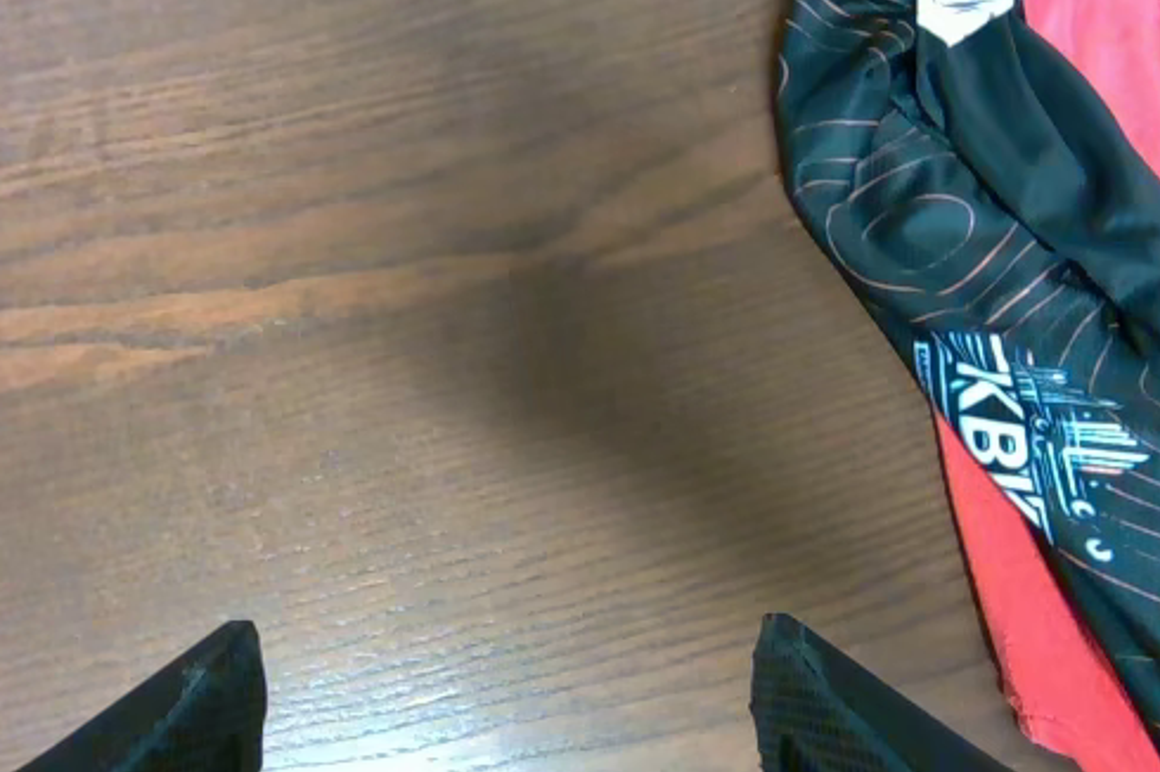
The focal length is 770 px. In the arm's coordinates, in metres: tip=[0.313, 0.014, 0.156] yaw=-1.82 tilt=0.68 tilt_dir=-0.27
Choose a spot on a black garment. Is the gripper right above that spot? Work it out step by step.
Black garment: at (1059, 304)
Going straight down, the gripper lands at: (496, 627)
Offset right in the picture ~ 0.182 m
Offset up in the picture ~ 0.102 m
Picture right, in the arm's axes = (cos(yaw), sin(yaw)) = (cos(-1.82), sin(-1.82)) = (-0.247, -0.969)
Picture up, in the arm's axes = (-sin(yaw), cos(yaw)) = (0.969, -0.247)
Move = offset right * picture right + offset up * picture up = 0.182 * (-0.247, -0.969) + 0.102 * (0.969, -0.247) = (0.054, -0.202) m
New position = tip + move = (0.313, 0.014) + (0.054, -0.202) = (0.367, -0.188) m
Distance to move = sqrt(0.054**2 + (-0.202)**2) = 0.209 m
Lined up (within 0.02 m)? 0.209 >= 0.02, so no
